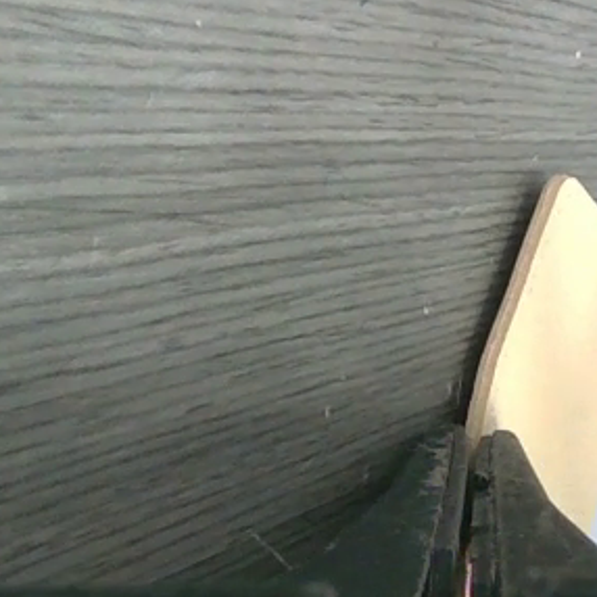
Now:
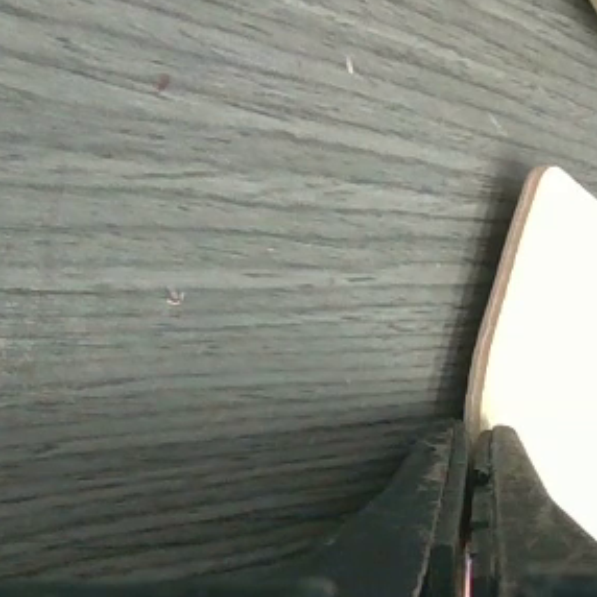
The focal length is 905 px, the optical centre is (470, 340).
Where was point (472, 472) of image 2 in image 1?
on the gripper
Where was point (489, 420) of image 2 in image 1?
moved
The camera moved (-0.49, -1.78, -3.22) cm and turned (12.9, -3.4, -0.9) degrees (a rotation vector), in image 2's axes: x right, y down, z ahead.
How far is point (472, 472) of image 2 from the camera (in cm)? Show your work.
In image 1: it moves with the camera, so can't triangulate
Depth ≈ 12.2 cm
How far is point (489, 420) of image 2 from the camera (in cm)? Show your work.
In image 1: it moved, so can't triangulate
Depth ≈ 14.8 cm
